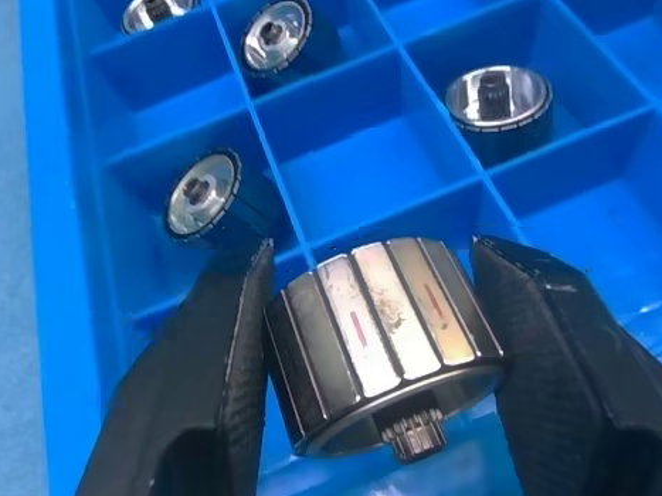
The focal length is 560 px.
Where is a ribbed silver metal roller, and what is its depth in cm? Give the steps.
Location: (380, 349)
Endpoints: (276, 391), (487, 320)
Span in the image = √((487 − 276)² + (391 − 320)²) = 223 px
True span ≈ 3.5 cm
Depth = focal length × true span ÷ span in the image = 560 × 3.5 ÷ 223 = 8.8 cm
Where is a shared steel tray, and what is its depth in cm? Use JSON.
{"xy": [645, 190], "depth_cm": 15.6}
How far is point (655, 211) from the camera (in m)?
0.155
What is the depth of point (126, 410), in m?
0.064
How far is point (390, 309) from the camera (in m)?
0.084
